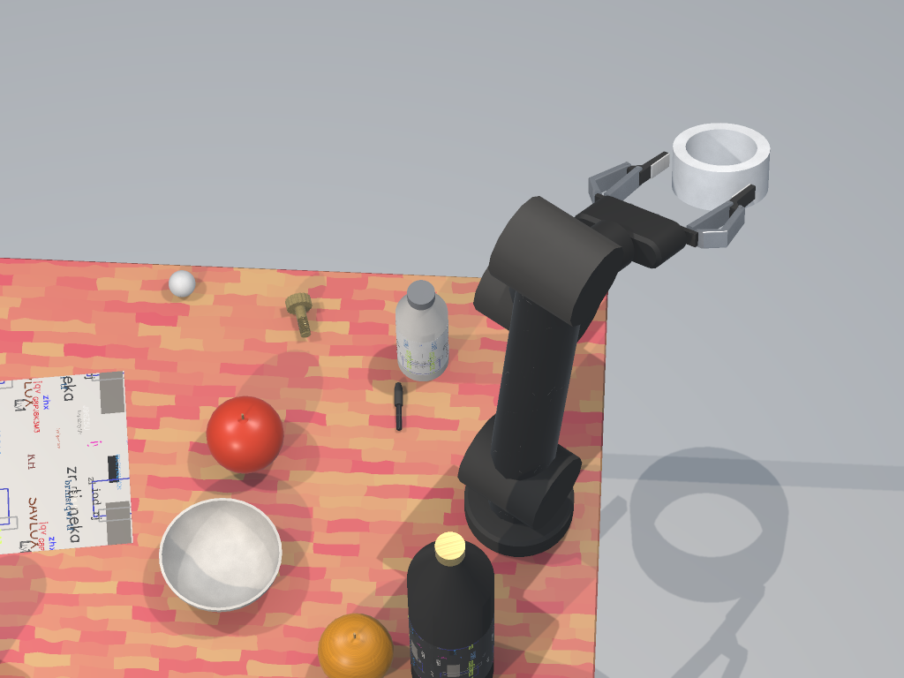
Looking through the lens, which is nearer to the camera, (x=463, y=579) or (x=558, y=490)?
(x=463, y=579)

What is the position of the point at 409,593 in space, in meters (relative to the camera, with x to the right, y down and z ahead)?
(-0.043, 0.255, 3.529)

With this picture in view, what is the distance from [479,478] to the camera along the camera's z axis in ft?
12.17

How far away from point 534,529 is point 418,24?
1.29 metres

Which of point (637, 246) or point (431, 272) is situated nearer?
point (637, 246)

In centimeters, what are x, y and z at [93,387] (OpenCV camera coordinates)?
(-39.6, 5.3, 389.4)

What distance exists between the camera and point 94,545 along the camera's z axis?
380.4 cm

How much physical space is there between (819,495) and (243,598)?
1.01m

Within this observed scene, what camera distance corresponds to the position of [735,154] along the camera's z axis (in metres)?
3.78

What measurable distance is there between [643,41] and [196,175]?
2.094ft

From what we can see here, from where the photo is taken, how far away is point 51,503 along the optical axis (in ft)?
12.56

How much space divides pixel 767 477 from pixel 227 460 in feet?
3.16

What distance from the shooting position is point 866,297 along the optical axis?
462.7 centimetres

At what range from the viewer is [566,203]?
469.8 cm

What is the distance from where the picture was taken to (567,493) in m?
3.75

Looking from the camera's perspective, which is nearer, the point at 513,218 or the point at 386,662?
the point at 513,218

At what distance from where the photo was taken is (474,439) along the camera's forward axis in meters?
3.71
